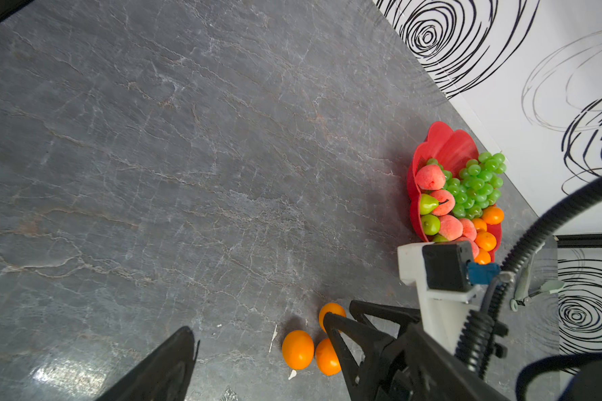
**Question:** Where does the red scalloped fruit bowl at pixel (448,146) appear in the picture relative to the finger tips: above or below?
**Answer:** Above.

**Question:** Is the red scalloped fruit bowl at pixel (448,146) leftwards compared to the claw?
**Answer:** Nope.

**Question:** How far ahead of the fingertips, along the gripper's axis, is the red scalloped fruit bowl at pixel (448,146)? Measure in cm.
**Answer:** 35.2 cm.

